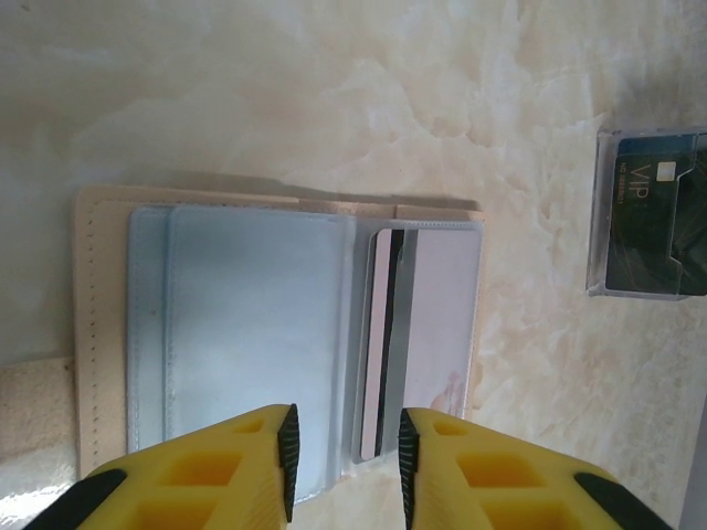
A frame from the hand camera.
the camera and the point at (x=217, y=293) less than 20 centimetres apart? Answer yes or no.
Yes

Find the real distance, not the image one, between the point at (x=592, y=205) and the point at (x=487, y=317).
12.1 centimetres

Determine whether the point at (x=487, y=317) is positioned at a distance of less than 14 centimetres from the camera. Answer yes or no.
No

Depth of the point at (x=375, y=500) from the viewer?
18.2 centimetres

